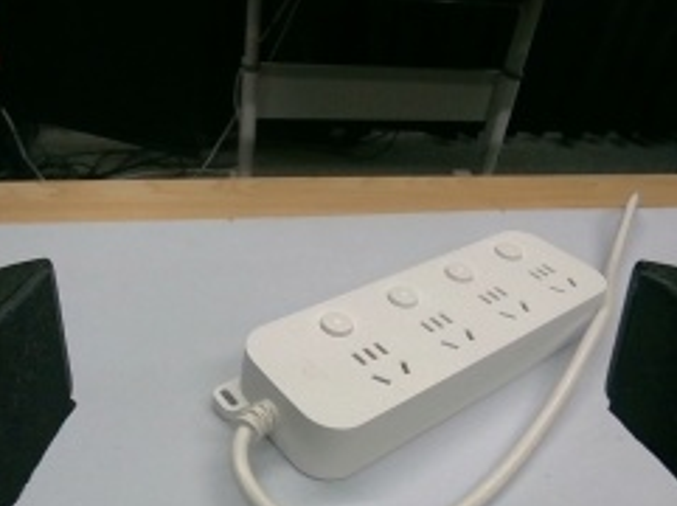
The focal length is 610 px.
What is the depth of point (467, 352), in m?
0.273
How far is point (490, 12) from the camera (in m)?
1.849
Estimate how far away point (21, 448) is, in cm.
8.2
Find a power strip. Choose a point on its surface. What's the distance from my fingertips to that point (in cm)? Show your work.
Where the fingertips would meet: at (349, 326), depth ~ 11.2 cm
Power strip: at (380, 361), depth ~ 26.3 cm
Ahead = object depth - fingertip depth = 26.3 - 11.2 = 15.1 cm
Right of the fingertips ~ 2.7 cm
Down from the fingertips ~ 1.8 cm
Straight-line distance = sqrt(ahead**2 + right**2 + down**2) = sqrt(15.1**2 + 2.7**2 + 1.8**2) = 15.4 cm
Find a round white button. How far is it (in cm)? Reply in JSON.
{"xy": [332, 321], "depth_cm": 28.0}
